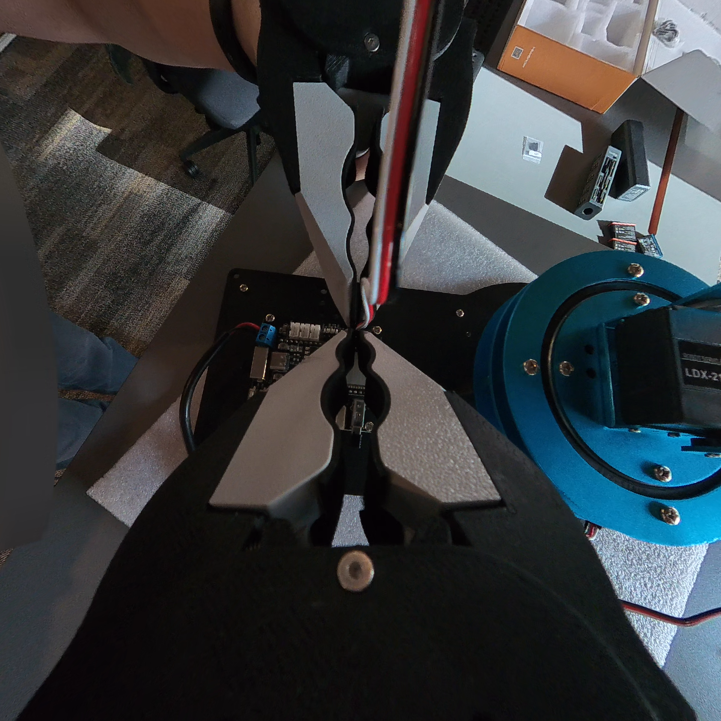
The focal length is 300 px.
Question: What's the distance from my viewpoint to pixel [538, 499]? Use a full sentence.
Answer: Pixel [538, 499] lies at roughly 65 millimetres from the camera.

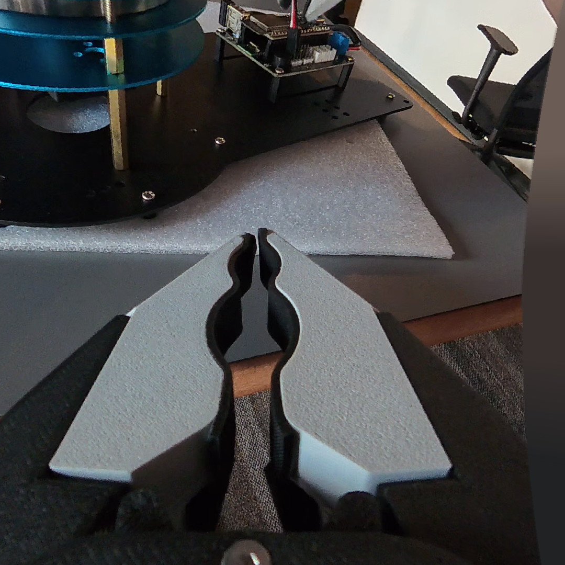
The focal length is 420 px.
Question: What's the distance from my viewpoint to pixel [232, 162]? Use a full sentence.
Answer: Pixel [232, 162] lies at roughly 201 millimetres from the camera.

